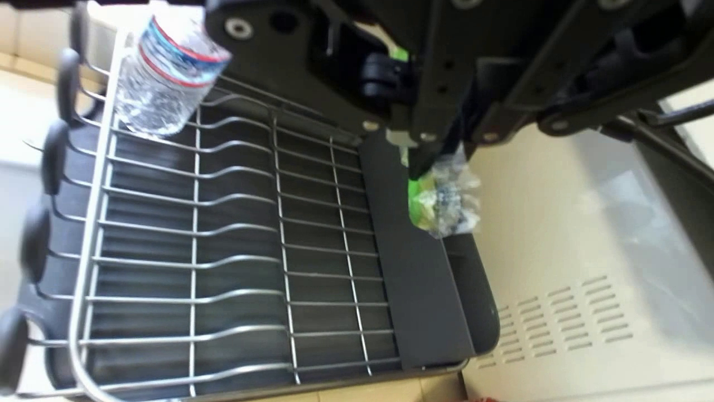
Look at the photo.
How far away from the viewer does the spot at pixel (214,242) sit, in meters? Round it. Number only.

0.37

